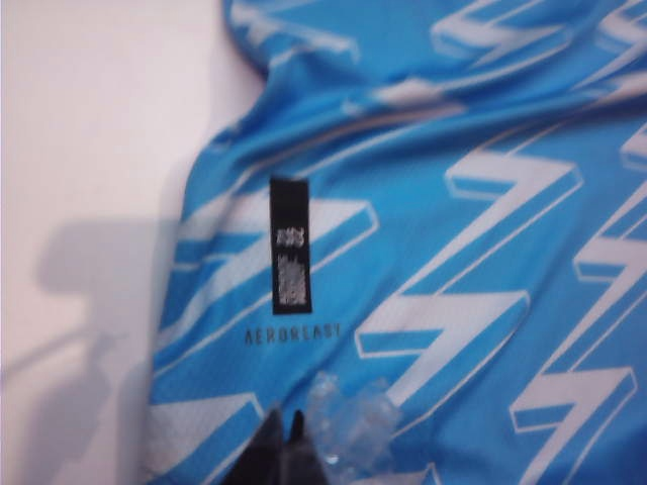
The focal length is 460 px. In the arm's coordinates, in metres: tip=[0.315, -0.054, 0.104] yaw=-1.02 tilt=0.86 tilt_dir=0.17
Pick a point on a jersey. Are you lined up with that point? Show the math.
Jersey: at (455, 201)
Where the gripper would land if lowered straight down: (223, 405)
Error right in the picture ≈ 0.101 m
Error up in the picture ≈ 0.093 m
Picture right, in the arm's axes = (cos(yaw), sin(yaw)) = (cos(-1.02), sin(-1.02)) = (0.523, -0.852)
Picture up, in the arm's axes = (-sin(yaw), cos(yaw)) = (0.852, 0.523)
Move = error right × picture right + error up × picture up = 0.101 × (0.523, -0.852) + 0.093 × (0.852, 0.523) = (0.132, -0.037) m
New position = tip + move = (0.315, -0.054) + (0.132, -0.037) = (0.447, -0.091) m
Distance to move = √(0.132² + (-0.037)²) = 0.137 m
Lined up (within 0.02 m)? 0.137 ≥ 0.02, so no
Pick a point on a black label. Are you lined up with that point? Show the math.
Black label: at (291, 254)
Where the gripper would land if lowered straight down: (223, 405)
Error right in the picture ≈ 0.021 m
Error up in the picture ≈ 0.055 m
Picture right, in the arm's axes = (cos(yaw), sin(yaw)) = (cos(-1.02), sin(-1.02)) = (0.523, -0.852)
Picture up, in the arm's axes = (-sin(yaw), cos(yaw)) = (0.852, 0.523)
Move = error right × picture right + error up × picture up = 0.021 × (0.523, -0.852) + 0.055 × (0.852, 0.523) = (0.058, 0.011) m
New position = tip + move = (0.315, -0.054) + (0.058, 0.011) = (0.373, -0.043) m
Distance to move = √(0.058² + 0.011²) = 0.059 m
Lined up (within 0.02 m)? 0.059 ≥ 0.02, so no
